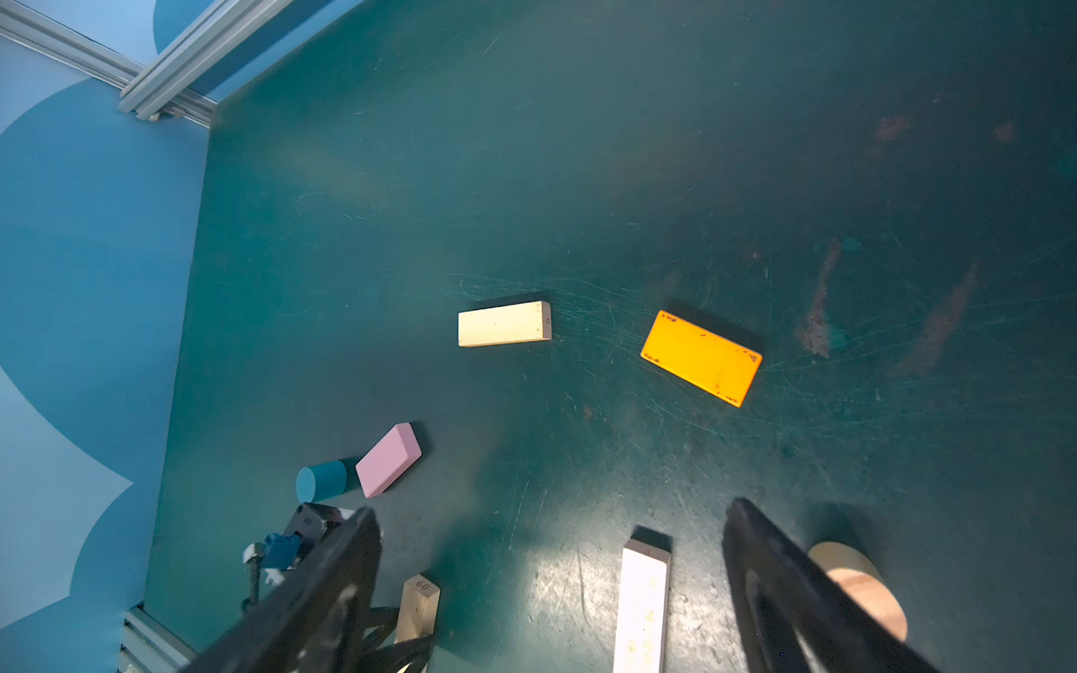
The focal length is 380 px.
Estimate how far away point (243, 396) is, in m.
0.456
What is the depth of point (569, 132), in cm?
28.5
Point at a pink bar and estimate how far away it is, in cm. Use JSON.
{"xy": [394, 452], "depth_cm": 30.6}
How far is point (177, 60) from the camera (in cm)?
47.2
